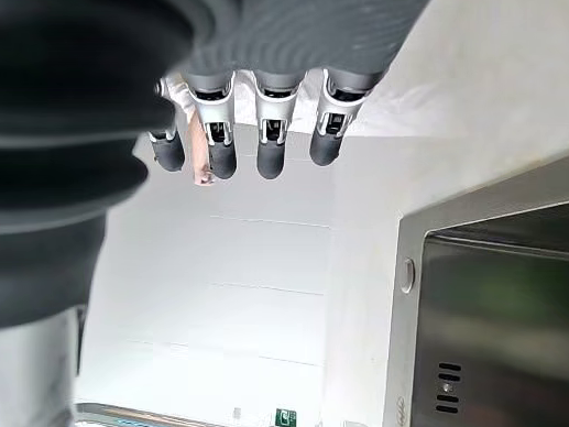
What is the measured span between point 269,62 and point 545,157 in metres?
0.21

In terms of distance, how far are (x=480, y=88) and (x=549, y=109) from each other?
3.71 inches

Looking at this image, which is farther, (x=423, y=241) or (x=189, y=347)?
(x=189, y=347)

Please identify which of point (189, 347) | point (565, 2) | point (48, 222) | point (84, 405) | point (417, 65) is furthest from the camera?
point (189, 347)

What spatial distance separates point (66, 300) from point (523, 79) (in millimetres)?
306

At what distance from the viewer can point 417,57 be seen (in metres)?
0.49

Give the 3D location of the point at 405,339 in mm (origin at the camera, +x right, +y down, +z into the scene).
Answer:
(133, 141, 405)

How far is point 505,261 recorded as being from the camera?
38.1 centimetres

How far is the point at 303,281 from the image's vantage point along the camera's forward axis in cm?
158.5

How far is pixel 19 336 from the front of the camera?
0.188 feet

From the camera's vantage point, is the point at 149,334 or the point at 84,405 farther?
the point at 149,334

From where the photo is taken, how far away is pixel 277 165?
0.18m

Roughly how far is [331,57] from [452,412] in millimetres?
404

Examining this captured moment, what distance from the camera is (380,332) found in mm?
510

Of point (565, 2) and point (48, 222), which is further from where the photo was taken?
point (565, 2)

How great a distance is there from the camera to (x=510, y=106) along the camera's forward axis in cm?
27.5

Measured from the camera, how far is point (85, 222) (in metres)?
0.06

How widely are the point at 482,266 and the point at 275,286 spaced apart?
125.4 cm

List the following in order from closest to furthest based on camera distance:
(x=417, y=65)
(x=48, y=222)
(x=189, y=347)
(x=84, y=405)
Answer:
1. (x=48, y=222)
2. (x=84, y=405)
3. (x=417, y=65)
4. (x=189, y=347)

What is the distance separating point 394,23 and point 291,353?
1.59 meters

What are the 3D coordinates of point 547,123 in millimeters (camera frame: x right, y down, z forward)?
(160, -55, 235)

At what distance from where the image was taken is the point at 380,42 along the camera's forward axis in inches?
3.60

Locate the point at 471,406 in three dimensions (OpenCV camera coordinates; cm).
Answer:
(18.8, 19.7, 37.4)
